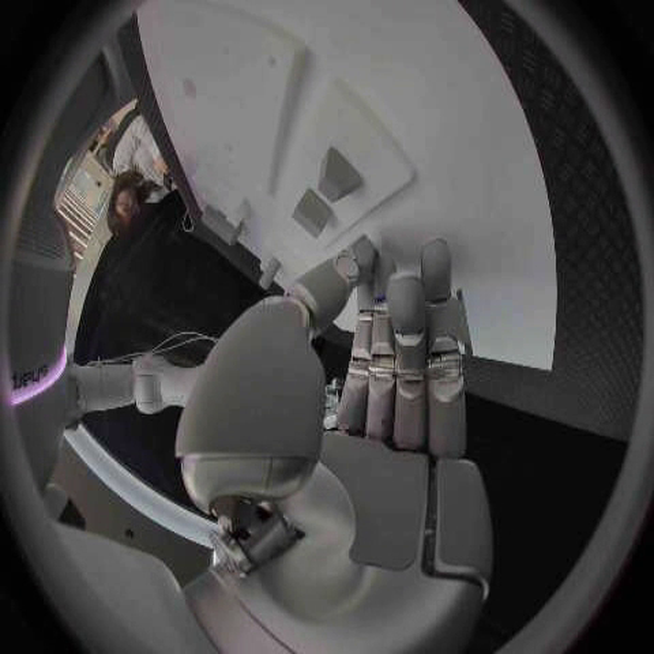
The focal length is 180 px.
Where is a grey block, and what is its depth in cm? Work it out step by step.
Location: (339, 177)
Opposite edges: (321, 163), (350, 192)
Span in pixels = √((350 - 321)² + (192 - 163)²) = 41 px
Actual span ≈ 1.8 cm
Distance from the camera = focal length × actual span / span in pixels = 180 × 1.8 / 41 = 7.9 cm
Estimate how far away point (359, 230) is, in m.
0.127
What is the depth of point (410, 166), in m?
0.069
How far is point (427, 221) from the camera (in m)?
0.088
